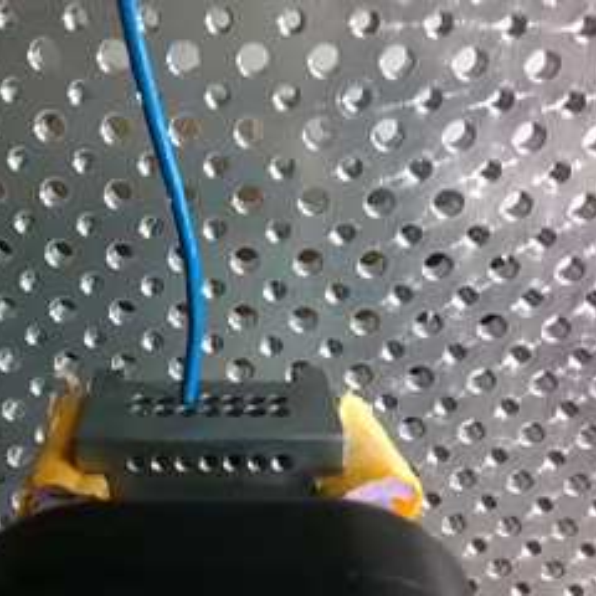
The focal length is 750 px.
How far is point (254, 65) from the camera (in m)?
0.21
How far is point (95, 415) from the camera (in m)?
0.12
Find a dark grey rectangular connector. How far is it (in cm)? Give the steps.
Pixel: (247, 445)
Endpoints: (78, 434), (341, 434)
Size in the image = 341 - 78 = 263 px
True size ≈ 4.1 cm
Distance from the camera = focal length * true size / size in the image = 750 * 4.1 / 263 = 11.7 cm
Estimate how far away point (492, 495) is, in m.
0.27
